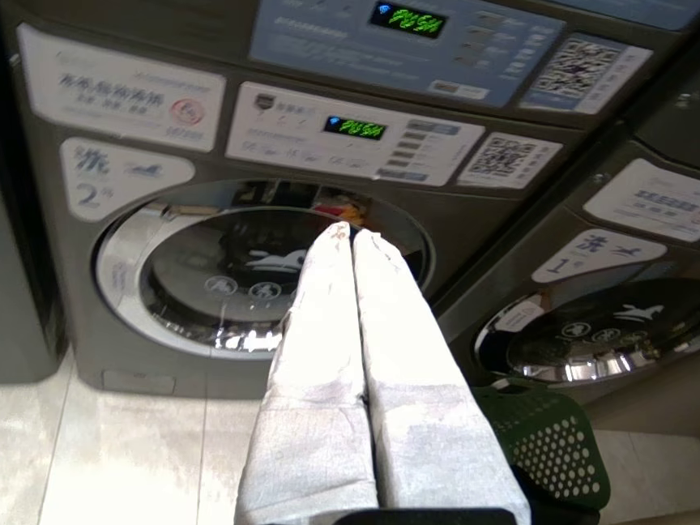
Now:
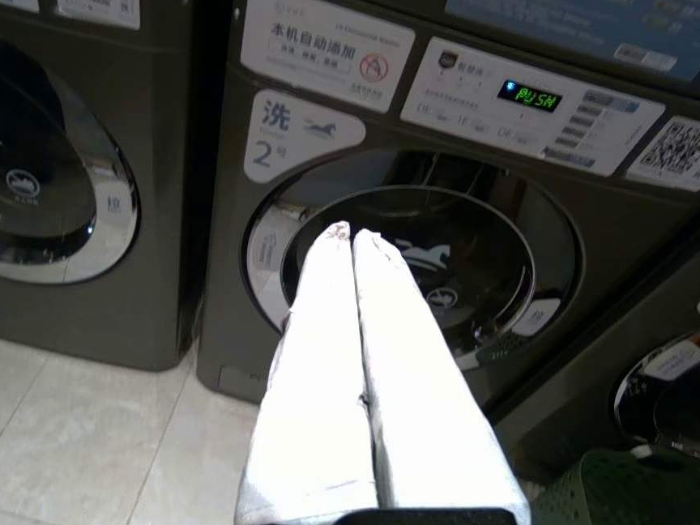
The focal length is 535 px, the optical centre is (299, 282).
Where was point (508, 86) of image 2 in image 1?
[332, 121]
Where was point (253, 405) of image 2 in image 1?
[149, 397]
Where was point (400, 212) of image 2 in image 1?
[250, 230]
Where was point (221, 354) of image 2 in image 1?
[99, 361]
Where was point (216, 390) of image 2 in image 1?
[103, 389]
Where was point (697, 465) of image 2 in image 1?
[544, 385]
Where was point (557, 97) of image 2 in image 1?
[381, 127]
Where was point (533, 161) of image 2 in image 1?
[369, 181]
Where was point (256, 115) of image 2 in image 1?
[68, 162]
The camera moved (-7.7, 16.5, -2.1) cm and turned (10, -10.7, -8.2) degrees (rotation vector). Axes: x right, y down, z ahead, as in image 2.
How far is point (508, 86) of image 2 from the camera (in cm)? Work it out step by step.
In image 1: (332, 121)
Lens distortion: small
Corrected for the turn = (332, 121) rotated by (-10, 10.7, 8.2) degrees = (448, 229)
Disparity in y = 229 − 86 = 143 px
Pixels from centre = 229 − 282 = -53 px
Depth = (focal length × move down − pixels from centre × move ahead) / disparity = (535 × 16.5 − (-53) × (-2.1)) / 143 = (8827.5 − 111.3) / 143 = 8716.2 / 143 = 61.0 cm
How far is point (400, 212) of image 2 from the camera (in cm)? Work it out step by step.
In image 1: (250, 230)
Lens distortion: small
Corrected for the turn = (250, 230) rotated by (-10, 10.7, 8.2) degrees = (351, 324)
Disparity in y = 324 − 212 = 112 px
Pixels from centre = 324 − 282 = 42 px
Depth = (focal length × move down − pixels from centre × move ahead) / disparity = (535 × 16.5 − 42 × (-2.1)) / 112 = (8827.5 − (-88.2)) / 112 = 8915.7 / 112 = 79.6 cm
